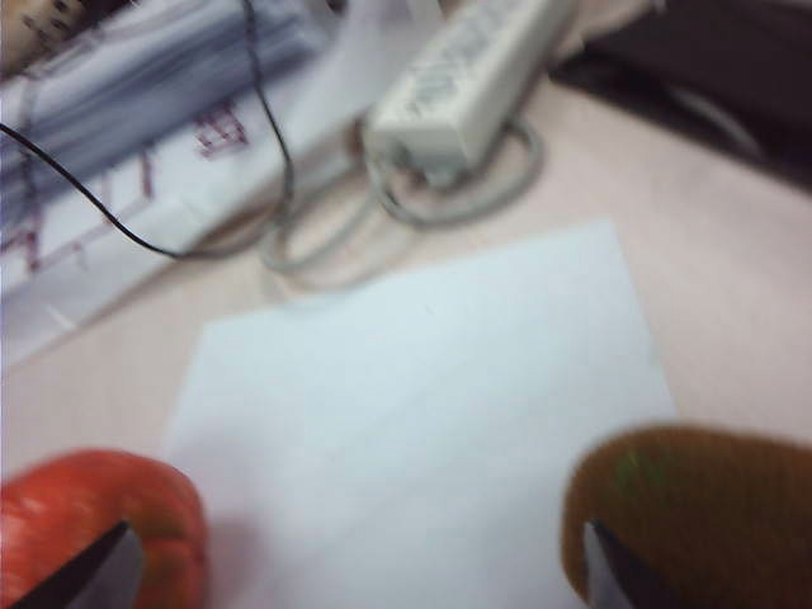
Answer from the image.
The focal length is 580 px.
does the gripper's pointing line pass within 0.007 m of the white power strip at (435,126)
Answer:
No.
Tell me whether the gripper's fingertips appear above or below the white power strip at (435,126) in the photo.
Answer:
Below.
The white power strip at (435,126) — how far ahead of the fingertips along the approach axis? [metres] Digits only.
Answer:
0.220
